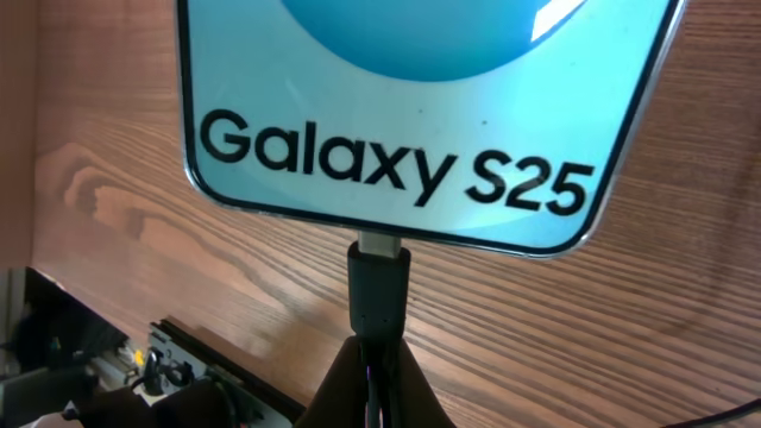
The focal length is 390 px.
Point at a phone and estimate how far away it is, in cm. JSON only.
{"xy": [415, 107], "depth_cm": 5.8}
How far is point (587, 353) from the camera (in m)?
0.251
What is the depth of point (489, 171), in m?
0.060
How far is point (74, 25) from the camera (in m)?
0.558
